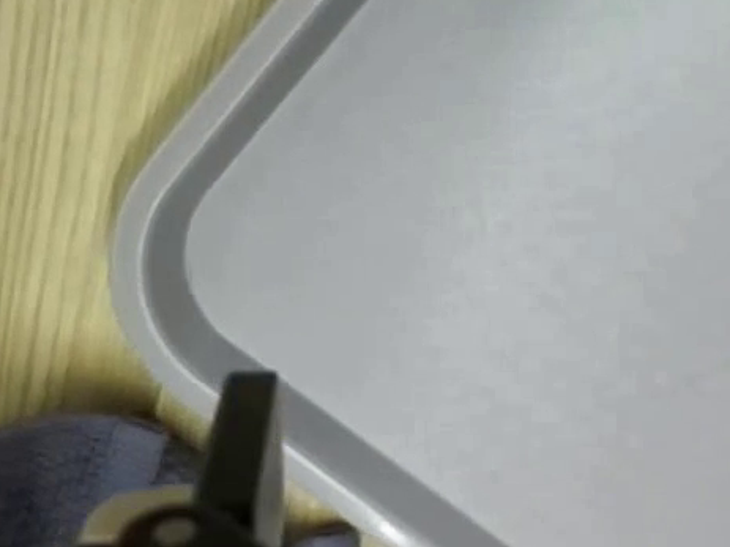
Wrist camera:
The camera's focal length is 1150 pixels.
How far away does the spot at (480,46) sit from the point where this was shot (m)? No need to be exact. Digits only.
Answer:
0.33
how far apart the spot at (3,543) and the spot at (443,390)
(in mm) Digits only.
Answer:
156
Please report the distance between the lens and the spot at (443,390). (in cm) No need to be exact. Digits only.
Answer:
37
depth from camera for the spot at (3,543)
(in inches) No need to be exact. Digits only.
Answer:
15
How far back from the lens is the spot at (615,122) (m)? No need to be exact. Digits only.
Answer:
0.34
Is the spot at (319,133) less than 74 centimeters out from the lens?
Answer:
Yes
